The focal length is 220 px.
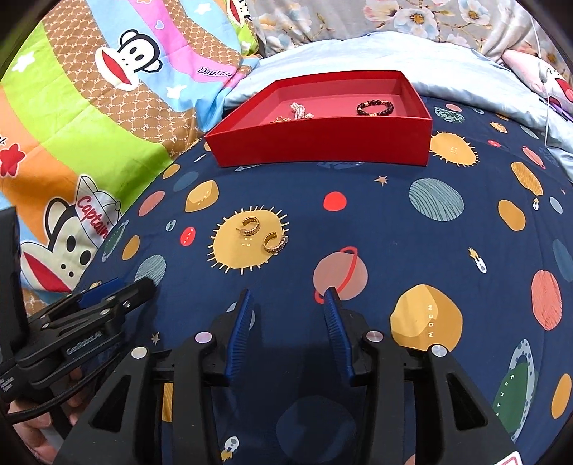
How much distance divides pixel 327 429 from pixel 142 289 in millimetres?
161

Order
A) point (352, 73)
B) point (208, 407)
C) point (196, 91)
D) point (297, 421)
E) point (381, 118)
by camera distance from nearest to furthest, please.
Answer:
point (208, 407) → point (297, 421) → point (381, 118) → point (352, 73) → point (196, 91)

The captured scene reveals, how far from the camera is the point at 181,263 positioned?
183 mm

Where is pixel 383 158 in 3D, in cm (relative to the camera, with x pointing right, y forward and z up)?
(8.9, 18.3, 7.7)

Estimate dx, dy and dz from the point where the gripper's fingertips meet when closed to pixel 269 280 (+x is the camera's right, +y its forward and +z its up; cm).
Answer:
(-1.3, 2.0, 1.0)

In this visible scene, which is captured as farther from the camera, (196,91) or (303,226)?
(196,91)

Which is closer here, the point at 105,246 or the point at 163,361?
the point at 163,361

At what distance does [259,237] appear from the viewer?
17.6cm

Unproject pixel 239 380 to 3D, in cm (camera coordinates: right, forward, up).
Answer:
(-2.9, 11.2, -8.4)

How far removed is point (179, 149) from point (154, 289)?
1.057ft

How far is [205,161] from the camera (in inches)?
11.73

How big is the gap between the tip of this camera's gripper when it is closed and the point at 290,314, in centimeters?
0.9

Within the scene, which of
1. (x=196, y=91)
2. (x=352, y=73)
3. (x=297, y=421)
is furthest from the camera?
(x=196, y=91)

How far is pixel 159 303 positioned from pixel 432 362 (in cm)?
19.1

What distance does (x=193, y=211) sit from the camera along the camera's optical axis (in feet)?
0.733

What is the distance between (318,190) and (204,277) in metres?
0.120

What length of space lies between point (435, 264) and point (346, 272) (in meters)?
0.061

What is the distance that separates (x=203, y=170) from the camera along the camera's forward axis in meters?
0.279

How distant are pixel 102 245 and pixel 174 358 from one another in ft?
1.034

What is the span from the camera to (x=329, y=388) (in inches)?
3.86

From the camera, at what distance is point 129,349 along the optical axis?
13.9 cm

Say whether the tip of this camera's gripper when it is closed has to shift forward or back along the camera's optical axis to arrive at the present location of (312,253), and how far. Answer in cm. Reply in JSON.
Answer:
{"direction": "forward", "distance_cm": 2.4}

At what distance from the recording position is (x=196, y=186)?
0.254 meters

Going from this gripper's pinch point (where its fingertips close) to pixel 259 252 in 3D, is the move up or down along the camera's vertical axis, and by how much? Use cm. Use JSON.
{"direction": "up", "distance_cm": 2.8}

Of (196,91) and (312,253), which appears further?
(196,91)

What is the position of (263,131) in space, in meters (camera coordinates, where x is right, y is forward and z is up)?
(-0.024, 0.201, 0.108)

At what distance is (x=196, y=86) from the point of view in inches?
16.93
